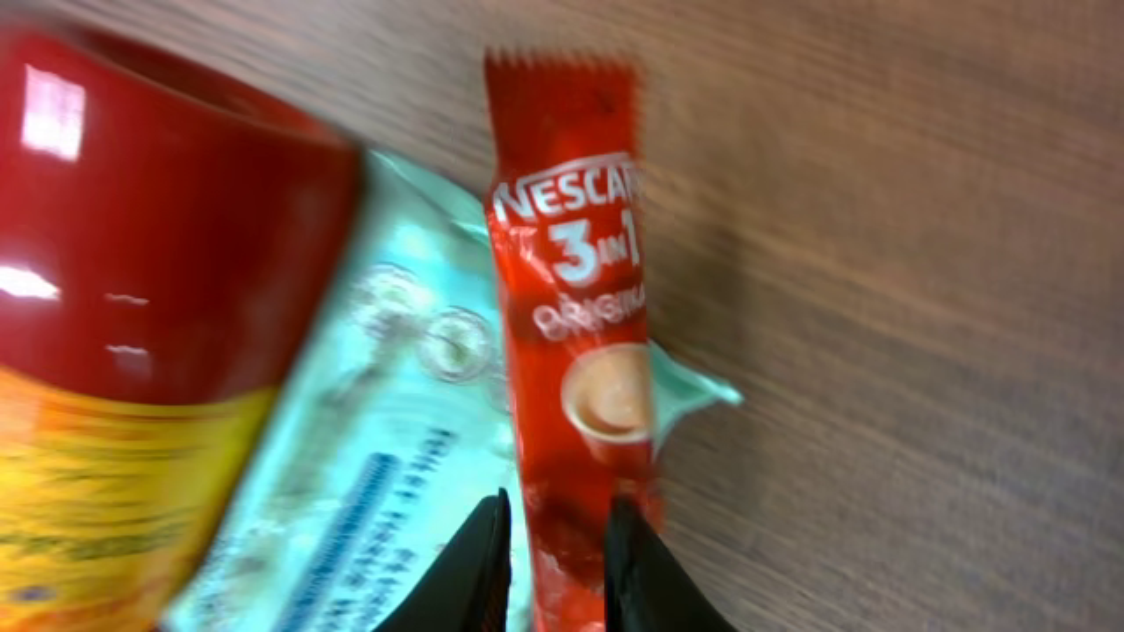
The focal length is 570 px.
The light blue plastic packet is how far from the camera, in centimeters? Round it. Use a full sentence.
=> The light blue plastic packet is at a depth of 11 centimeters.
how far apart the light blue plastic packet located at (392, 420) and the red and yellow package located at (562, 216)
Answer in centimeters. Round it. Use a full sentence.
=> From the light blue plastic packet located at (392, 420) to the red and yellow package located at (562, 216) it is 5 centimeters.
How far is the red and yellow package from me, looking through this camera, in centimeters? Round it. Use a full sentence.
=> The depth of the red and yellow package is 9 centimeters.
